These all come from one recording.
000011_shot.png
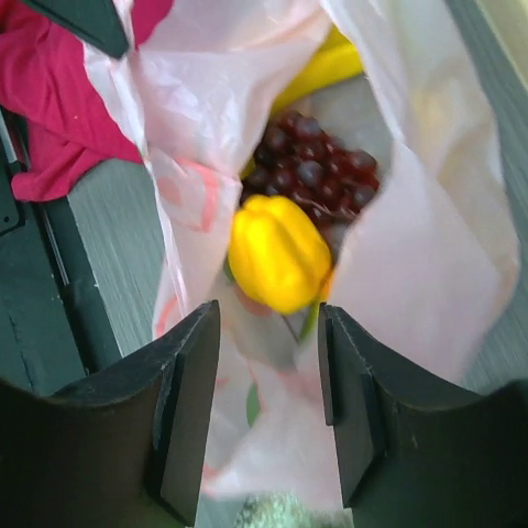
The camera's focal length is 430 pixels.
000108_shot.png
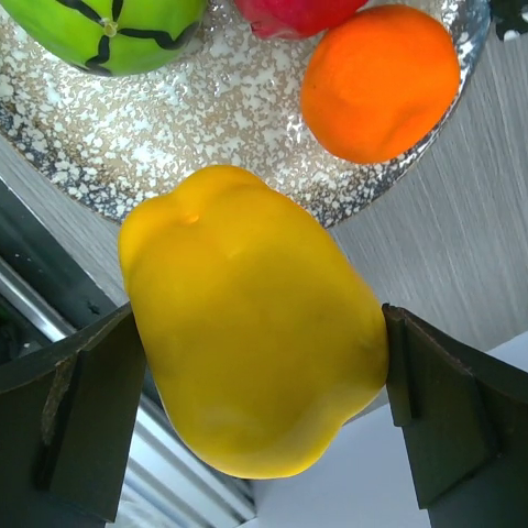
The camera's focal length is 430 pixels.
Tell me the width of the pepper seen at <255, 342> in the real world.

The pepper seen at <255, 342>: about 63 millimeters.

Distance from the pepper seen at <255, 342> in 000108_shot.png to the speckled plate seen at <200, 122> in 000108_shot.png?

Approximately 169 millimeters.

